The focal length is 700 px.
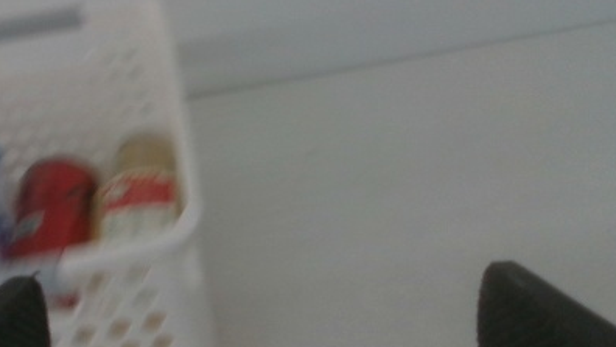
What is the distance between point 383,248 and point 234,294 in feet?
0.324

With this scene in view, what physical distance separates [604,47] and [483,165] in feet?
0.655

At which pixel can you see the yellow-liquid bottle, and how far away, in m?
(139,184), 0.405 m

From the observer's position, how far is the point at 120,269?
0.854ft

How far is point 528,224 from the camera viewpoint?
458 mm

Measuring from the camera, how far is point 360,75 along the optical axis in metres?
0.628

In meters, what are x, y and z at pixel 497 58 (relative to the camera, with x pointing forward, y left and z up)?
(0.627, -0.164, 0.101)

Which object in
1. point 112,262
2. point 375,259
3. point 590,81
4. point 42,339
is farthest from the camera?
point 590,81

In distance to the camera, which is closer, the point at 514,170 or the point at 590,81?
the point at 514,170

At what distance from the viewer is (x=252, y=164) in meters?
0.539

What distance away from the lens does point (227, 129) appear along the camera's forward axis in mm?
581

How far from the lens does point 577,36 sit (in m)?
0.642

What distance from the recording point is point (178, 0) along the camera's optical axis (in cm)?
57.8

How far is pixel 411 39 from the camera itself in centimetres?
64.3

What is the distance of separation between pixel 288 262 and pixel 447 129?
178 millimetres

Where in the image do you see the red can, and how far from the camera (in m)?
(55, 206), 0.399 m

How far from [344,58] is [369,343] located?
316 millimetres

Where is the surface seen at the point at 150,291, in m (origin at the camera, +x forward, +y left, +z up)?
(0.276, 0.062, -0.047)

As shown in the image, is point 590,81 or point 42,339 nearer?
point 42,339

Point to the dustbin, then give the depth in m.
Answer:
(139, 318), 0.286 m
